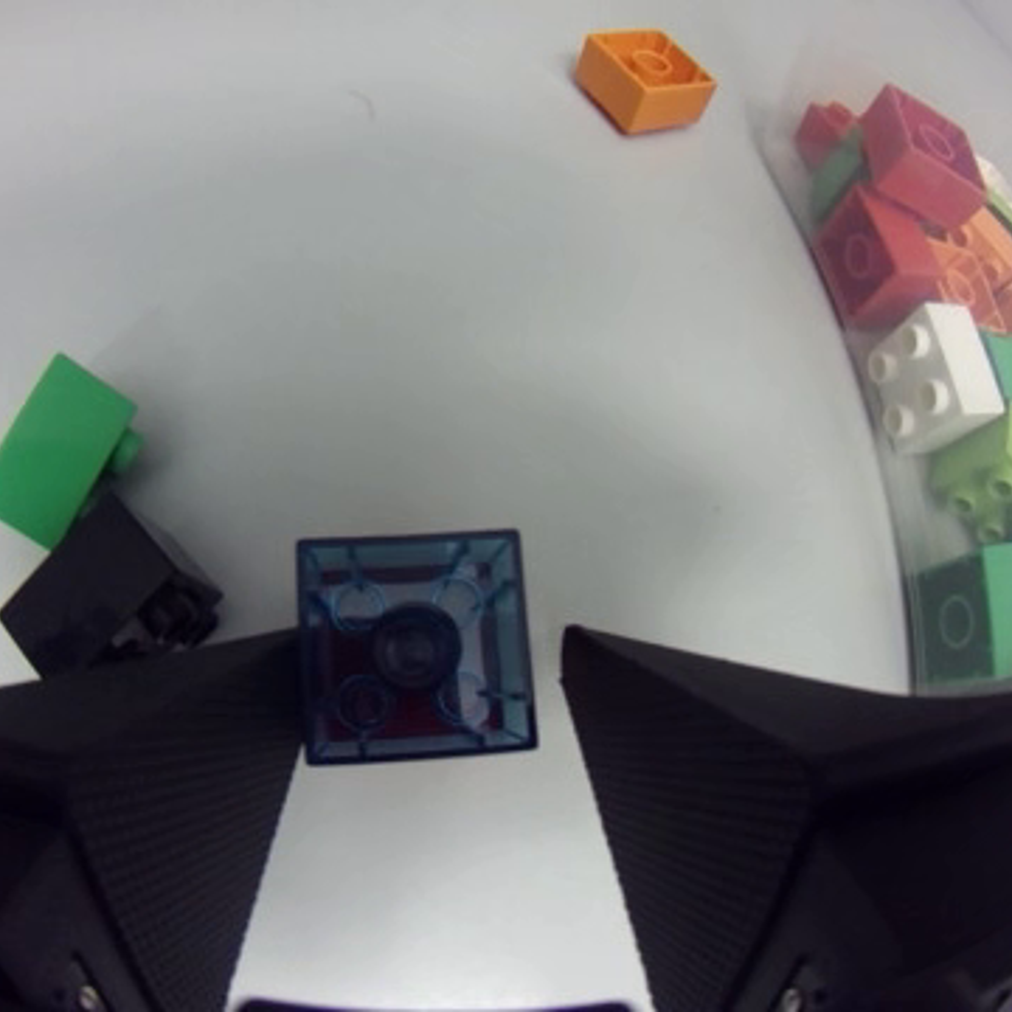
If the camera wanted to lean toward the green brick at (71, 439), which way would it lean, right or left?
Left.

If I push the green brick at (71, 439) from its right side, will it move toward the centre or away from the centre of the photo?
Away from the centre.

